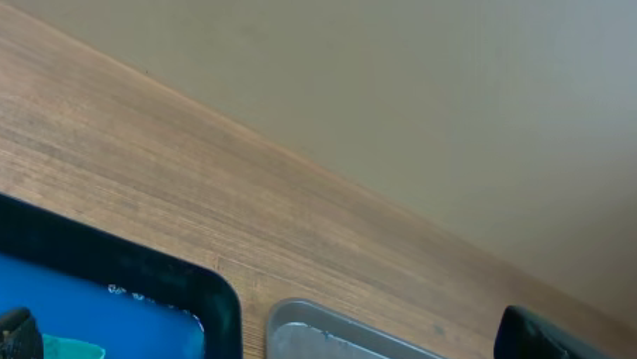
How far does the point at column 464, row 245 lie from the point of view of this shot?
1. 42.9 inches
2. 60.4 inches
3. 21.7 inches
4. 30.5 inches

4.

How far does the point at column 542, row 273 lie from the point of view of this shot?
1. 22.4 inches
2. 14.5 inches
3. 34.6 inches

3.

How far does the point at column 149, row 151 lie from the point of view of this shot?
1. 17.2 inches
2. 25.7 inches

1.

